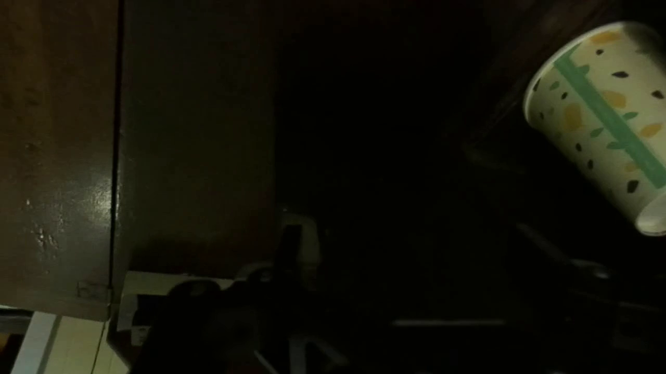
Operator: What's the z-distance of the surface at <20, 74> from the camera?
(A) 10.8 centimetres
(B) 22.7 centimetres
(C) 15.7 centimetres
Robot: B
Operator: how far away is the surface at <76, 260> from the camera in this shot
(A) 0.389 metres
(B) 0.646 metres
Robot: A
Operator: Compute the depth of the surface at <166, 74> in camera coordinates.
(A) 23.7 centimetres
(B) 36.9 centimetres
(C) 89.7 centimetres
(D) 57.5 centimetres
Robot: A
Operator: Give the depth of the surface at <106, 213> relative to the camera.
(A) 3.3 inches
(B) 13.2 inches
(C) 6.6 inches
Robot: B
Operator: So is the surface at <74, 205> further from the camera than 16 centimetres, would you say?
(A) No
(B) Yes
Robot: B
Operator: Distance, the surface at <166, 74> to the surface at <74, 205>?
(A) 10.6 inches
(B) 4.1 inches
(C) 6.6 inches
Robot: C
